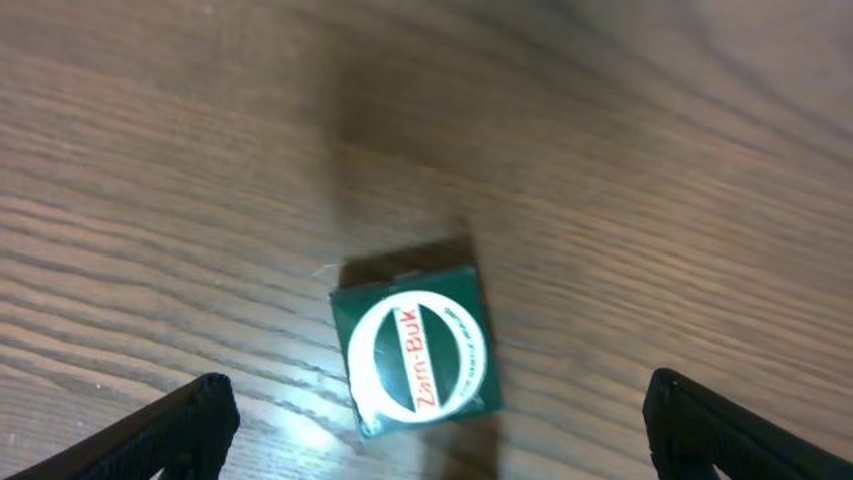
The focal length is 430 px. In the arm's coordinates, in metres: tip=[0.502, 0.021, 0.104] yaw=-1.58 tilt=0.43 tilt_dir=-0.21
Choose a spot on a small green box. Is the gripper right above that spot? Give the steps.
Small green box: pixel (416, 350)
Going straight down, the gripper lands at: (409, 315)
Error right in the image ≈ 0.003 m
Error up in the image ≈ -0.015 m
Image right, in the arm's axes = (cos(yaw), sin(yaw)) = (cos(-1.58), sin(-1.58)) = (-0.009, -1.000)
Image up, in the arm's axes = (-sin(yaw), cos(yaw)) = (1.000, -0.009)
Move = error right × image right + error up × image up = 0.003 × (-0.009, -1.000) + (-0.015) × (1.000, -0.009) = (-0.015, -0.003) m
Target = tip + move = (0.502, 0.021) + (-0.015, -0.003) = (0.487, 0.018) m
Length of the move = √((-0.015)² + (-0.003)²) = 0.015 m
Lined up (within 0.02 m)? 0.015 < 0.02, so yes
